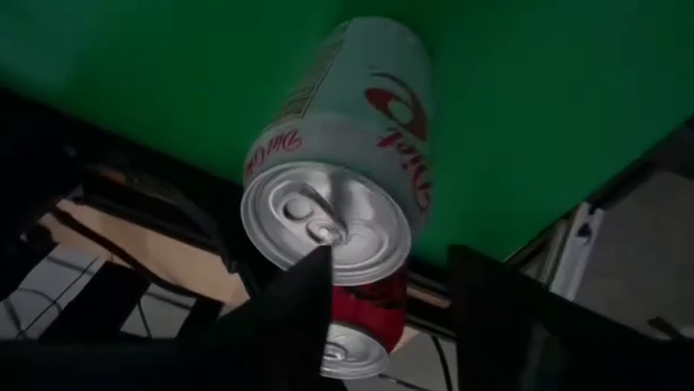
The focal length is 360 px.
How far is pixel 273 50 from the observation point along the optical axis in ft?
0.667

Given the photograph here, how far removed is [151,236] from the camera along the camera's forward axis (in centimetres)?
33.4

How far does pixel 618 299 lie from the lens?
59.16 inches

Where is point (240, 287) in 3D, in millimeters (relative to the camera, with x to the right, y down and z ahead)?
(-108, 93, 369)

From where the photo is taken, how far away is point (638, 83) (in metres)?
0.180

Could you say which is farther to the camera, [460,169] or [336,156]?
[460,169]

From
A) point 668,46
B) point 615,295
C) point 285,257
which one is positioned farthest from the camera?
point 615,295

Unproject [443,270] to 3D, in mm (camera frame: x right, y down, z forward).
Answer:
(80, 62, 296)

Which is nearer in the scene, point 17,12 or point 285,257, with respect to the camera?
point 285,257

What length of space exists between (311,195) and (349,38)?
84 millimetres

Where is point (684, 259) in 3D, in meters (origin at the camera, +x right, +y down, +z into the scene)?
(1.254, 0.237, 1.305)

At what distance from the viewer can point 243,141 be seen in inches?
9.78

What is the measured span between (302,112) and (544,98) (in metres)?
0.149

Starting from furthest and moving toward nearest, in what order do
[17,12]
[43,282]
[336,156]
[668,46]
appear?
[43,282]
[17,12]
[668,46]
[336,156]

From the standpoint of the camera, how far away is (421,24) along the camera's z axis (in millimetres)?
181

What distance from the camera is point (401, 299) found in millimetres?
176

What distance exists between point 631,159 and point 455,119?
106 mm

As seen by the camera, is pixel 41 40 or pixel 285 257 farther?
pixel 41 40

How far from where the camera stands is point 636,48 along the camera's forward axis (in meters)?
0.170

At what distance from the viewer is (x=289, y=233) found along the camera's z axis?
115 millimetres

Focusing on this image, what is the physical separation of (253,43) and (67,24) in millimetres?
112

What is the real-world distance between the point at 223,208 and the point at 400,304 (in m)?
0.147

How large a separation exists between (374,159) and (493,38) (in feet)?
0.405
